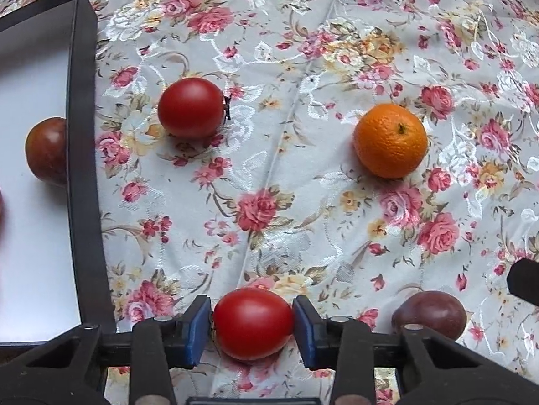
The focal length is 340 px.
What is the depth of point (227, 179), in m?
0.179
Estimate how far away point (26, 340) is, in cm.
16.1
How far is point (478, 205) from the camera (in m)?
0.178
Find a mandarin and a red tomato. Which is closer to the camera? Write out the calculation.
Mandarin: at (388, 137), depth ≈ 15.4 cm
Red tomato: at (251, 318), depth ≈ 13.4 cm
Depths: 13.4 < 15.4
Answer: red tomato
